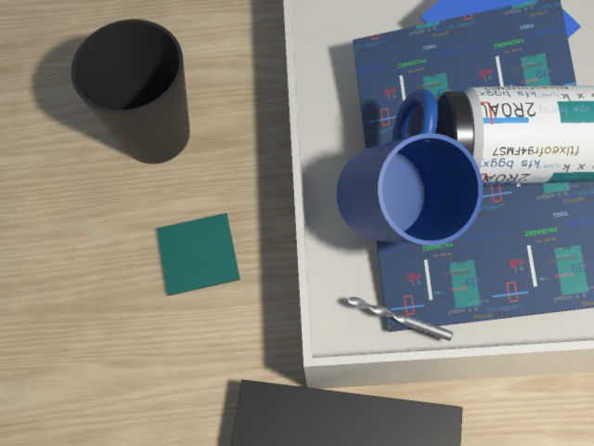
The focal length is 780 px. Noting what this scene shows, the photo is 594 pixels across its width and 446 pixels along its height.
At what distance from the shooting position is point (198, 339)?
24.43 inches

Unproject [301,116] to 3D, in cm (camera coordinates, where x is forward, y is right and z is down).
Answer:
(69.6, 0.4, -9.5)

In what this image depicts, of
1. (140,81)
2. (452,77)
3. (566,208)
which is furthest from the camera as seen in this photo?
(140,81)

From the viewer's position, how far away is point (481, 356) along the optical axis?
20.90 inches

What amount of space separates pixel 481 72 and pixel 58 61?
39.1 cm

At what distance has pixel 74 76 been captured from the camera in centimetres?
60.2

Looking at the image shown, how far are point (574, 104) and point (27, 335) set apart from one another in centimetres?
45.6

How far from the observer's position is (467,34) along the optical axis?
2.079 feet

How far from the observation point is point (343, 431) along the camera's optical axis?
558mm

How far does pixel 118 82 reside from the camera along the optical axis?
66.6cm

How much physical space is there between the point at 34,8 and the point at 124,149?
0.201m

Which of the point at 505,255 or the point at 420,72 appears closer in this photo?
the point at 505,255

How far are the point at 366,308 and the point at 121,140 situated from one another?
24.5 centimetres

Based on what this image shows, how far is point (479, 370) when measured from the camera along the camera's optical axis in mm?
569

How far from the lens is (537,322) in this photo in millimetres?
609

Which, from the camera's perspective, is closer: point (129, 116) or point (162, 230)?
point (129, 116)

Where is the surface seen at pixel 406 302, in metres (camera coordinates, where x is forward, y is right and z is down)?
(0.602, 0.085, 0.061)
